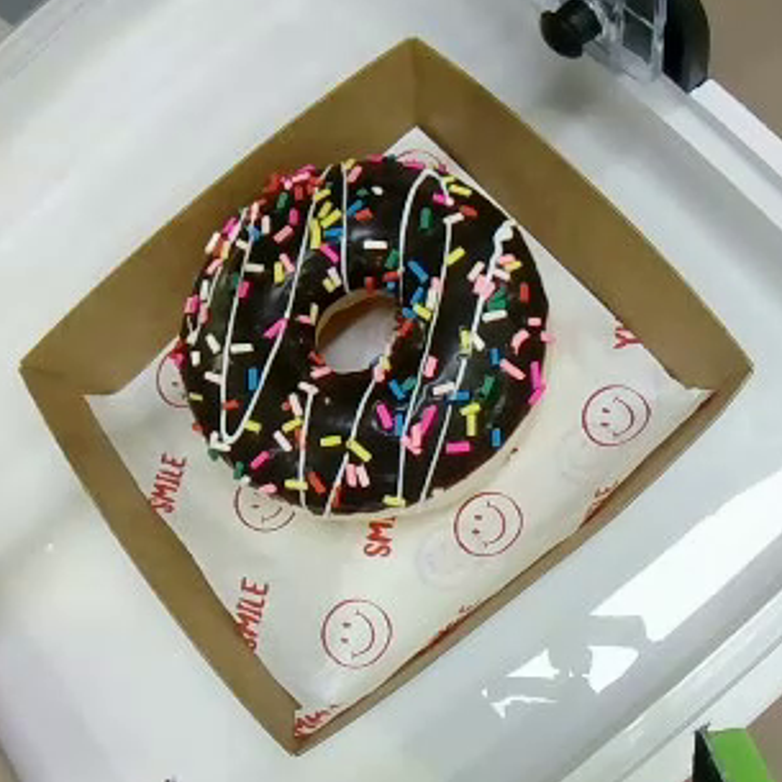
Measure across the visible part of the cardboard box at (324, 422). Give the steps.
Real size ~ 15.0 cm
Edge pixels: (142, 572), (602, 195)
Size in pixels = sqrt((602 - 142)**2 + (572 - 195)**2) = 595 px
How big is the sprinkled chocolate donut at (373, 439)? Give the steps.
Real size ~ 9.0 cm
Edge pixels: (185, 378), (545, 293)
Size in pixels = sqrt((545 - 185)**2 + (378 - 293)**2) = 370 px
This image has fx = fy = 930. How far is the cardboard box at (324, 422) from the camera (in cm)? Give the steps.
Depth = focal length * real size / size in pixels = 930 * 15.0 / 595 = 23.4 cm
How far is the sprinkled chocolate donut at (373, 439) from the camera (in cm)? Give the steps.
Depth = focal length * real size / size in pixels = 930 * 9.0 / 370 = 22.6 cm
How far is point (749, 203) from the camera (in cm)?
22.3
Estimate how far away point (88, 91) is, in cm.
28.6
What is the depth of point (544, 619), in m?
0.234
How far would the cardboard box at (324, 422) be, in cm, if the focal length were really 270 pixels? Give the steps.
Depth = focal length * real size / size in pixels = 270 * 15.0 / 595 = 6.8 cm
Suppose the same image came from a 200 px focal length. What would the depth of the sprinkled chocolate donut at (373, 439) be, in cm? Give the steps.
Depth = focal length * real size / size in pixels = 200 * 9.0 / 370 = 4.9 cm
